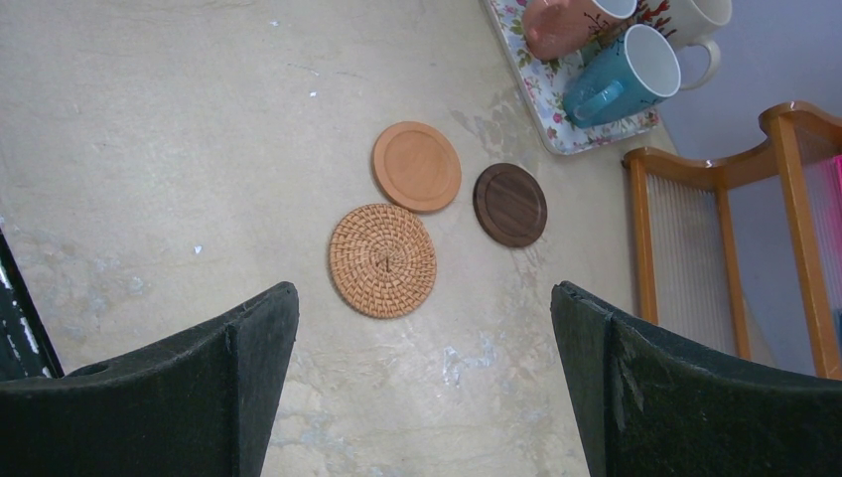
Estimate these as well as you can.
> Which way along the image's horizontal axis does the light wooden coaster at [413, 158] need to go to meet the light blue cup? Reply with left or right.
right
> Can you tell if the woven coaster at [381, 243] is to the right of your hand? True or false?
false
> Moving 300 millimeters along the pointing direction, do the gripper's fingertips undershoot the light wooden coaster at [413, 158]? True or false?
false
> Does forward motion of 100 millimeters put the gripper's fingertips on the near side of the point level with the light blue cup? True or false?
true
> Which direction on screen, down or up, brings the woven coaster at [381, 243] to the light wooden coaster at [413, 158]?
up
